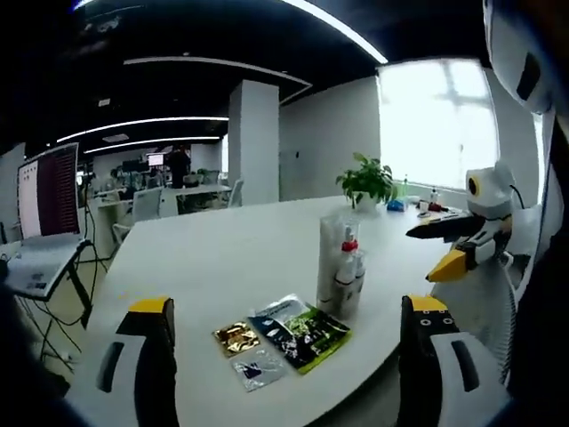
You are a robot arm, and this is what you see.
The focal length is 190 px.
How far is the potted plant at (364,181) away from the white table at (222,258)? about 88.3 centimetres
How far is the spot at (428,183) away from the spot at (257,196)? about 266.0 centimetres
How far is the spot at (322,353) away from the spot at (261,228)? about 65.4 centimetres
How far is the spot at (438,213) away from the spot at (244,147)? about 281.4 centimetres
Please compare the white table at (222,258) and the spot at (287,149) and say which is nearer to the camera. the white table at (222,258)
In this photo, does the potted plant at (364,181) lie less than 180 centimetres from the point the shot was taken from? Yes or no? yes
